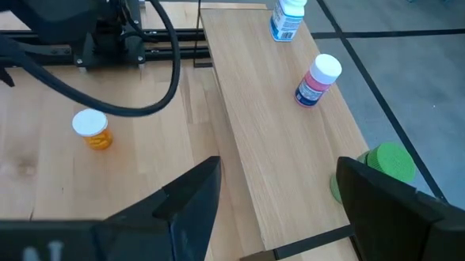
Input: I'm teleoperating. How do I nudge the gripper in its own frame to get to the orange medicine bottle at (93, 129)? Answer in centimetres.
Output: Shift 24.8 centimetres to the left, 8.3 centimetres down and 25.5 centimetres forward.
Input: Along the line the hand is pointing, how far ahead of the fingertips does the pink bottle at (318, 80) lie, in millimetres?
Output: Looks like 248 millimetres.
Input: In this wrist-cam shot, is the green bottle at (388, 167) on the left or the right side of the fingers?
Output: The answer is right.
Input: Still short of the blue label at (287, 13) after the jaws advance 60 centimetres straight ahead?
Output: No
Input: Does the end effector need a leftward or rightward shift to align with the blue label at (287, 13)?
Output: I'm going with right.
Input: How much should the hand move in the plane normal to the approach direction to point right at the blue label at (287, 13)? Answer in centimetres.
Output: The alignment correction needed for the blue label at (287, 13) in the gripper's own frame is 4.4 centimetres to the right and 8.1 centimetres up.
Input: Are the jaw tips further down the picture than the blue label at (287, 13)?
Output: Yes.
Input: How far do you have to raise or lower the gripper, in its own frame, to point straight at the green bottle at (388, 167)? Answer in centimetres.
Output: The up/down offset of the green bottle at (388, 167) from the tool axis, in the gripper frame, is 7.1 centimetres down.
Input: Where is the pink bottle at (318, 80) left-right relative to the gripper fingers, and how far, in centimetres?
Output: Probably 7.8 centimetres to the right.
